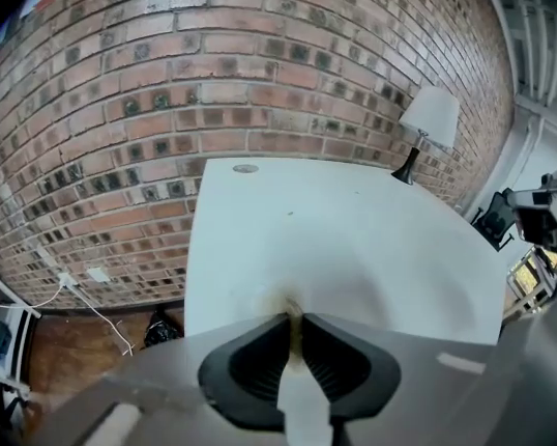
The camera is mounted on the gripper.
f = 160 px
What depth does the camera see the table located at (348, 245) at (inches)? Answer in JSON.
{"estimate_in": 7.5}
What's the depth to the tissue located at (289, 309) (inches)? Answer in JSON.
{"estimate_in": 4.1}
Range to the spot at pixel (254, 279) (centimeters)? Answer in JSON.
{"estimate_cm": 14.1}
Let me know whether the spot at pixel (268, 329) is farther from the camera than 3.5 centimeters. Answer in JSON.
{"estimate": true}
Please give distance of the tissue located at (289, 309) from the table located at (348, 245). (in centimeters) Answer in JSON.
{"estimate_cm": 12.6}
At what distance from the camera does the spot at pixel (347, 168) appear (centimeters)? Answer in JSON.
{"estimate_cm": 46.9}
